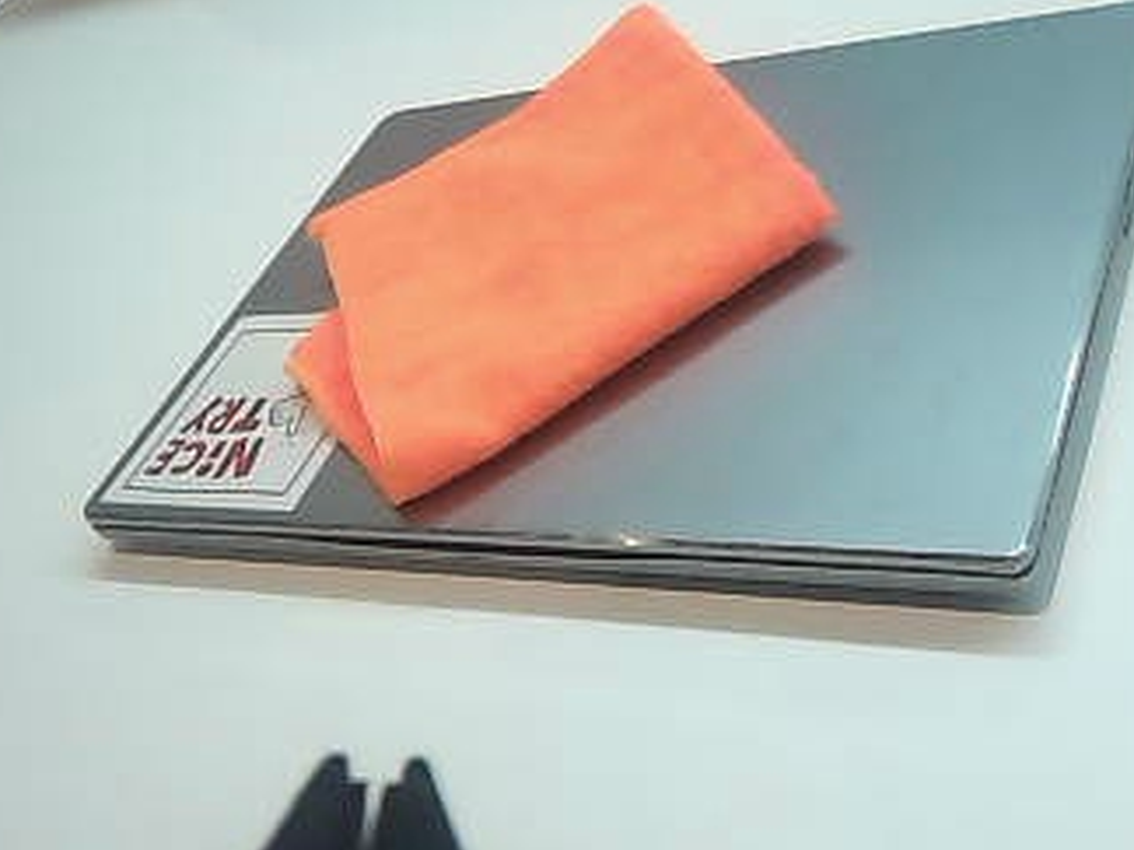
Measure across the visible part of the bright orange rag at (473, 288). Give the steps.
True size ≈ 17.1 cm
Edges: (313, 397), (748, 103)
Size in pixels = √((748 − 313)² + (397 − 103)²) = 525 px
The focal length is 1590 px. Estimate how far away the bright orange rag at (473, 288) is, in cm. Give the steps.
Depth = focal length × true size ÷ size in pixels = 1590 × 17.1 ÷ 525 = 51.8 cm
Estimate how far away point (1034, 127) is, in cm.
47.8
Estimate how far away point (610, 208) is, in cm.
51.7
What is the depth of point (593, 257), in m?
0.50
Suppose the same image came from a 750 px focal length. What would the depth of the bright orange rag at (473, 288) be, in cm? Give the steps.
Depth = focal length × true size ÷ size in pixels = 750 × 17.1 ÷ 525 = 24.4 cm
